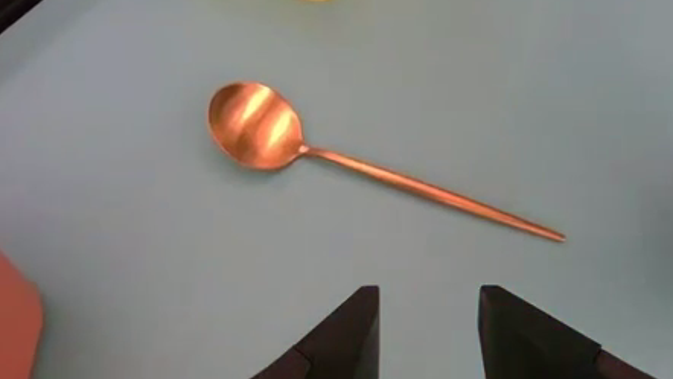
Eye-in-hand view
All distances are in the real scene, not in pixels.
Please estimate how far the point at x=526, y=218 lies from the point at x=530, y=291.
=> approximately 1.7 inches
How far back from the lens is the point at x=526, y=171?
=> approximately 11.4 inches
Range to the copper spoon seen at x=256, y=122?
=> approximately 10.4 inches
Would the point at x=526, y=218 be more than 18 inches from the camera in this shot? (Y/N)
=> N
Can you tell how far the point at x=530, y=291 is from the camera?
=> approximately 10.1 inches
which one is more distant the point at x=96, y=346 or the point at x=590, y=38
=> the point at x=590, y=38
